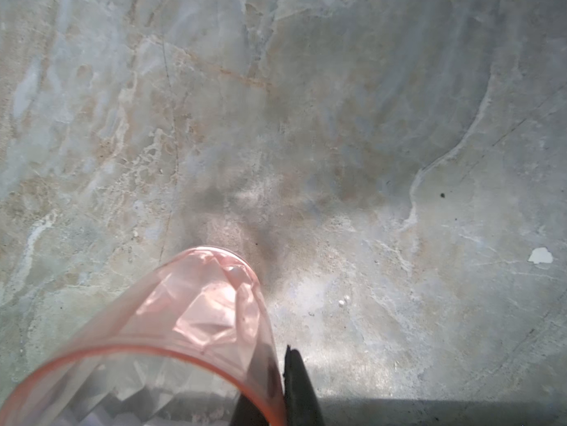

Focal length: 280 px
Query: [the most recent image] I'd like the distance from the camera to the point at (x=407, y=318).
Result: 14.0 cm
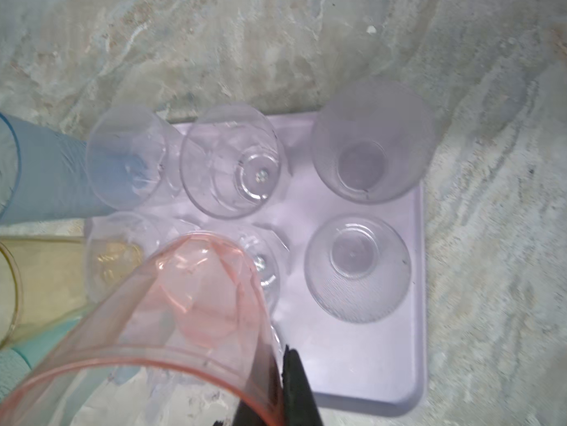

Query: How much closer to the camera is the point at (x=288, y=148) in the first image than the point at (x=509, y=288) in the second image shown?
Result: 11.4 cm
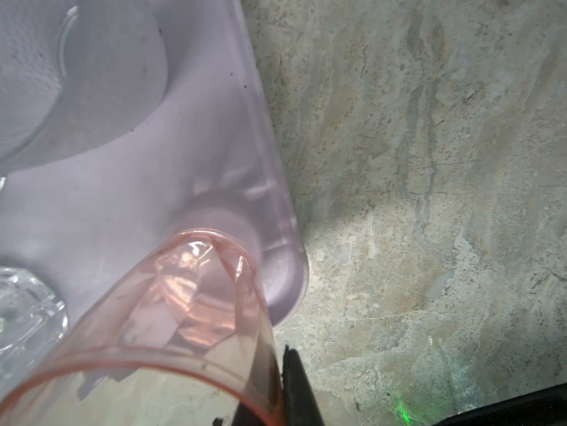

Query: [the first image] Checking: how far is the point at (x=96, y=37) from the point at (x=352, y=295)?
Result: 18.9 cm
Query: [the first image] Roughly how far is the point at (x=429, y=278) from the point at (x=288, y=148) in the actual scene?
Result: 8.9 cm
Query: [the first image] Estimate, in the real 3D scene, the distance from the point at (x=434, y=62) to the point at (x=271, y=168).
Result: 8.4 cm
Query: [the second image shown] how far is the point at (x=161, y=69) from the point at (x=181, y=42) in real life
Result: 3.9 cm
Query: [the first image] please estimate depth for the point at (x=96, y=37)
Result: 14.6 cm
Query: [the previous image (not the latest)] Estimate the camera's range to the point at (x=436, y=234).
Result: 26.3 cm
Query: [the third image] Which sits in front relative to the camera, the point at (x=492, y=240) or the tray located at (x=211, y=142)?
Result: the tray located at (x=211, y=142)
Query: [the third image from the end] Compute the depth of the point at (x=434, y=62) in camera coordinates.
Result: 12.0 cm
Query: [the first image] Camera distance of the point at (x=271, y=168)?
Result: 14.1 cm
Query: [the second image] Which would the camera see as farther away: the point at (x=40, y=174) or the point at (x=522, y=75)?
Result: the point at (x=522, y=75)
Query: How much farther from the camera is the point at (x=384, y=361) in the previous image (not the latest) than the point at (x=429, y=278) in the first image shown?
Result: 13.4 cm
